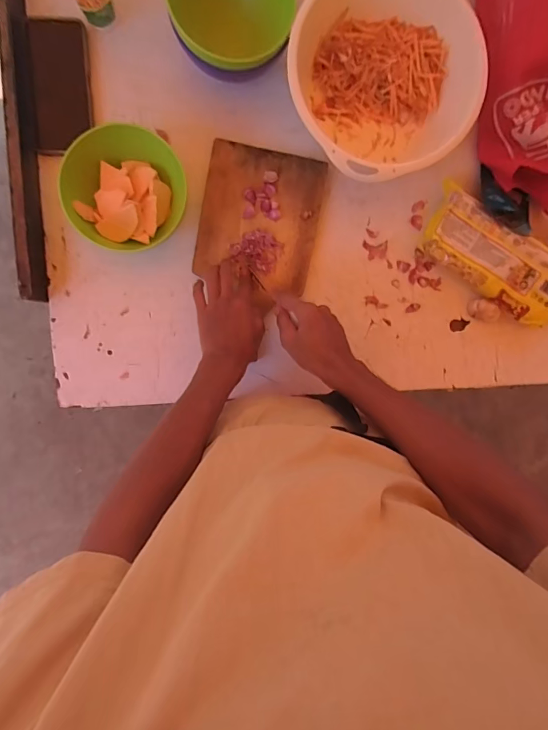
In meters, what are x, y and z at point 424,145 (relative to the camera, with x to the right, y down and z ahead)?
(0.215, -0.311, 0.608)

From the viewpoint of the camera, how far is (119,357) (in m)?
0.618

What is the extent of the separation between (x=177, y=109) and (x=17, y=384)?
1.082 meters

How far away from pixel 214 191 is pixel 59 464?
1128mm

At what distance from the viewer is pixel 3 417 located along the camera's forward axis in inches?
52.37

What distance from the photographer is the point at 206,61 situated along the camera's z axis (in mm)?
561

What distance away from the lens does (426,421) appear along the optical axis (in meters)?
0.434

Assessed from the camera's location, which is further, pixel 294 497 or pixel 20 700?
pixel 294 497

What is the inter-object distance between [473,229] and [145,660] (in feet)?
2.028

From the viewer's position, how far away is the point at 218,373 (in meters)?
0.492

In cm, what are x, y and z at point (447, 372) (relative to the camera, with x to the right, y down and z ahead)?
(26.9, 1.2, 64.9)

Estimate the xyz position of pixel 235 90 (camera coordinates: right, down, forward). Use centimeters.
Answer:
(-5.3, -37.6, 59.4)

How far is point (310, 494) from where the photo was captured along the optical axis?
312mm

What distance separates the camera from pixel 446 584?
9.55 inches

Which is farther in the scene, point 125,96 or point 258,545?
point 125,96

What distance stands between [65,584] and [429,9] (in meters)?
0.730

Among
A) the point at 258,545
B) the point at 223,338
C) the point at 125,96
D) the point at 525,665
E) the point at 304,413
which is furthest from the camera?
the point at 125,96

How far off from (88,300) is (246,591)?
50.1 cm

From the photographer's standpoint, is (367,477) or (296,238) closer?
(367,477)

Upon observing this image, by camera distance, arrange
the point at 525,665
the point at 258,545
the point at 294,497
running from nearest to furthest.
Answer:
the point at 525,665
the point at 258,545
the point at 294,497

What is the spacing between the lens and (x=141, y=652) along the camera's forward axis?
0.688ft

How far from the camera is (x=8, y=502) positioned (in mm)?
1346

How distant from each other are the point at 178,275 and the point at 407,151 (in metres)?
0.377
